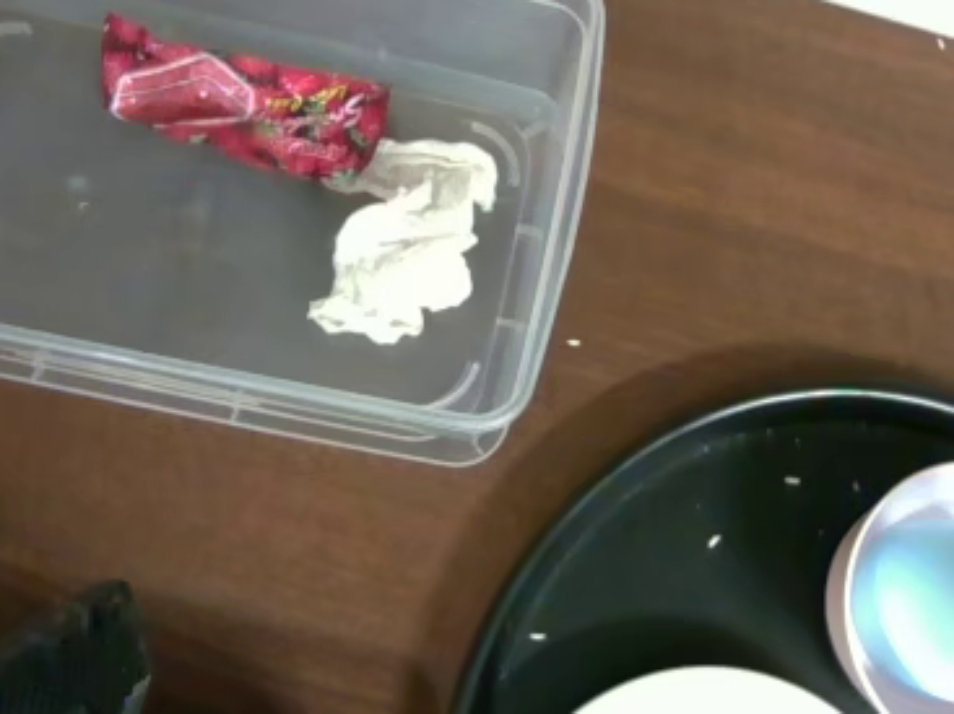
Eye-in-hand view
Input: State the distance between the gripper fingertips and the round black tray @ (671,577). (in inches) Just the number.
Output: 11.2
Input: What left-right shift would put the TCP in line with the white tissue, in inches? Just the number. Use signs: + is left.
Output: 2.7
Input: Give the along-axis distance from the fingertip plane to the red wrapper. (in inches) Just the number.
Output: 12.5
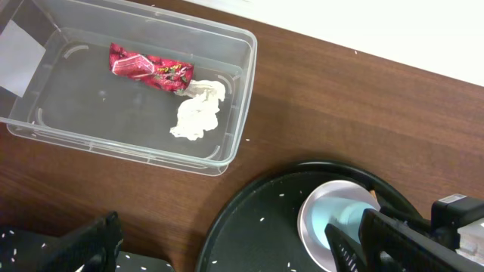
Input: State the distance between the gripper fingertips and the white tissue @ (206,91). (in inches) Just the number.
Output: 11.8
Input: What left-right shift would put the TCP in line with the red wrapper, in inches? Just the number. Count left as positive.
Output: 4.6
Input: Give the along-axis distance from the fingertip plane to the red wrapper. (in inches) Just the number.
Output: 12.3
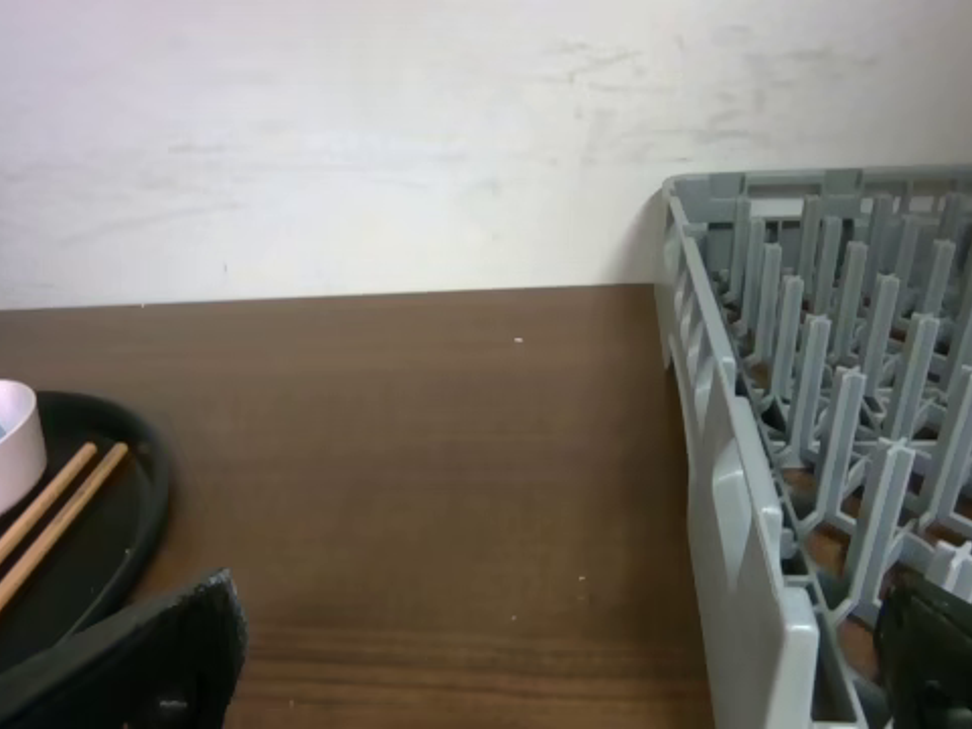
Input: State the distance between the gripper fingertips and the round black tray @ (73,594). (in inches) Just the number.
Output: 13.2
